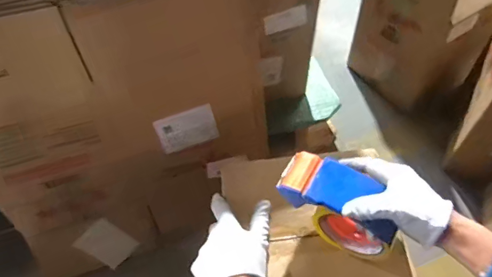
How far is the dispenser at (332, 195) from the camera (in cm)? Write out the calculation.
Opposite edges: (280, 175), (396, 233)
True size ≈ 16.0 cm
Size in pixels = √((396 - 280)² + (233 - 175)²) = 130 px
Focal length ≈ 390 px
Depth = focal length × true size / size in pixels = 390 × 16.0 / 130 = 48.0 cm
